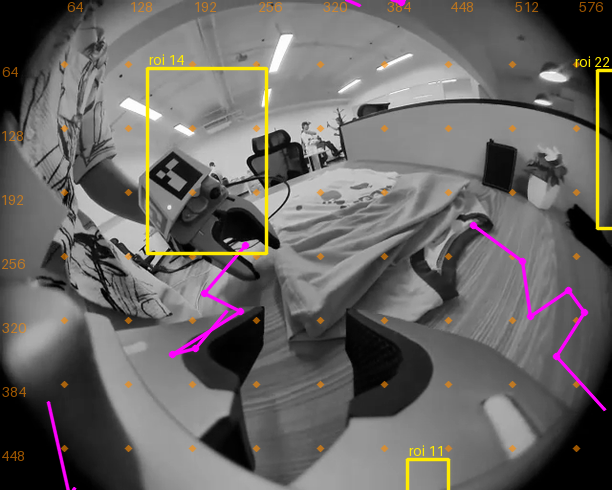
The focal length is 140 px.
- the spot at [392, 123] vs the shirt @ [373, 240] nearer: shirt @ [373, 240]
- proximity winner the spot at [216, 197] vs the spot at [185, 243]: spot at [185, 243]
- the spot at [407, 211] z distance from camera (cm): 20.7
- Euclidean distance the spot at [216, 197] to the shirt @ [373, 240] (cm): 22.4
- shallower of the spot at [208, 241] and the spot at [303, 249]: spot at [208, 241]
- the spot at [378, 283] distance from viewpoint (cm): 14.4
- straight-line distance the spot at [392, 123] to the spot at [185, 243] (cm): 84.1
